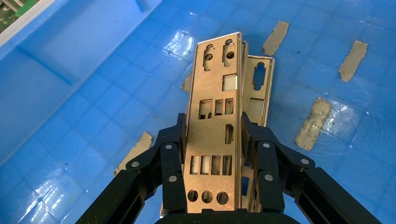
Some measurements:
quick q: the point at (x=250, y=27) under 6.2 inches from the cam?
no
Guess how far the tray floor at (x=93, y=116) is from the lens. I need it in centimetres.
Roughly 22.5 centimetres from the viewpoint.
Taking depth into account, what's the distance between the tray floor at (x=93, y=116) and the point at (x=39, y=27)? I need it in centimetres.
Straight line: 9.6 centimetres.
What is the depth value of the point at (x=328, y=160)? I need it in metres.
Its depth is about 0.160 metres.
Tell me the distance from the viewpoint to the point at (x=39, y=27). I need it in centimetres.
Maybe 18.3 centimetres.
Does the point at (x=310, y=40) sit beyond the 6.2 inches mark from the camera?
yes
